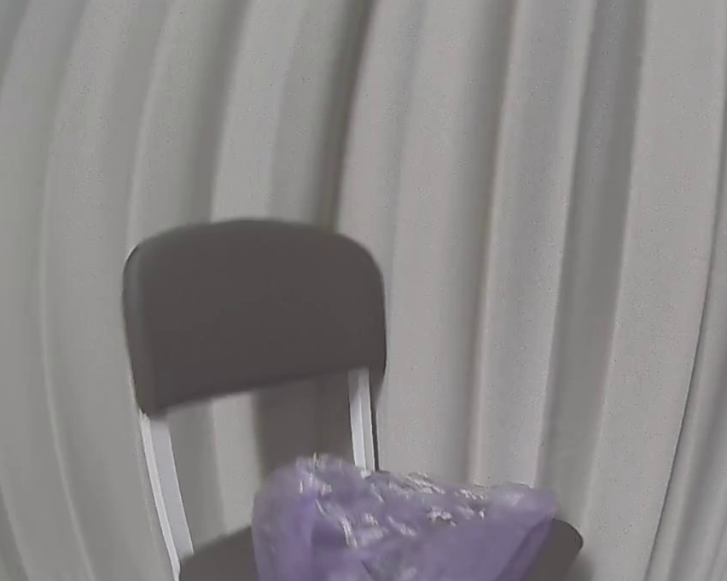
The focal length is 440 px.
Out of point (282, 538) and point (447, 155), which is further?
point (447, 155)

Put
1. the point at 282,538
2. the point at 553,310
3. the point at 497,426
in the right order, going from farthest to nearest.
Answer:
the point at 497,426, the point at 553,310, the point at 282,538

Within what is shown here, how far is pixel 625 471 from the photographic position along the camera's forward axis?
590 millimetres

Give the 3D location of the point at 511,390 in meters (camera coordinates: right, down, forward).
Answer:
(0.219, 0.147, 0.631)

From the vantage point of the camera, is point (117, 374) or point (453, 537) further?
point (117, 374)

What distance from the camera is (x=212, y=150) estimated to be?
0.738 metres

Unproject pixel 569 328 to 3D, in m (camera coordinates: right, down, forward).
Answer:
(0.283, 0.046, 0.574)

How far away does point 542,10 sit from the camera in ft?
2.062

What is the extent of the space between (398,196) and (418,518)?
463 millimetres

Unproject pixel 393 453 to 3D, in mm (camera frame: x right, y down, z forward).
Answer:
(42, 271, 719)

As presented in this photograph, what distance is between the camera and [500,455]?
0.643 meters

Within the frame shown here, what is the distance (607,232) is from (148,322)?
0.607 metres

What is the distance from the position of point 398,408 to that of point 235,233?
1.211ft

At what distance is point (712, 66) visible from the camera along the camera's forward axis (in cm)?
51.5

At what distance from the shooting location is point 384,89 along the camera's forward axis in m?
0.721

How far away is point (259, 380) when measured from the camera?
0.568 metres

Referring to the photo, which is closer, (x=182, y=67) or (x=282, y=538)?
(x=282, y=538)

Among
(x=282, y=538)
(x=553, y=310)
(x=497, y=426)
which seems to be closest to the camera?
(x=282, y=538)

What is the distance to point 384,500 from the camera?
0.493m

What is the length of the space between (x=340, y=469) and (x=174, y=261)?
30.8 centimetres

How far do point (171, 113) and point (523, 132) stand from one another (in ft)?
1.753

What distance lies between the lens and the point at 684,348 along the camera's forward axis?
1.748 ft

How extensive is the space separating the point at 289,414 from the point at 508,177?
509 mm
